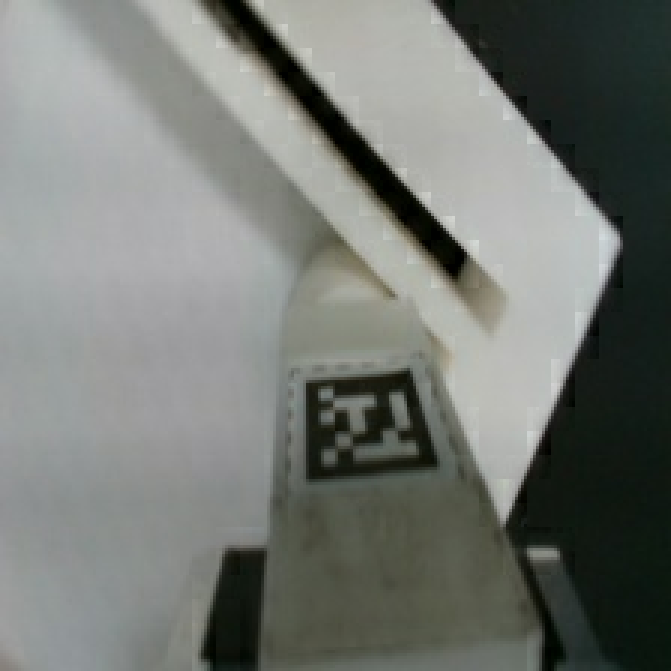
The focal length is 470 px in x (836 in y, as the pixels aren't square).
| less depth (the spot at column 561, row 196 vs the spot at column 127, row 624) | The spot at column 561, row 196. |
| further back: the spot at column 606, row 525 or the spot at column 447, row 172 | The spot at column 606, row 525. |
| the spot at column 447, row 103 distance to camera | 101 millimeters. |
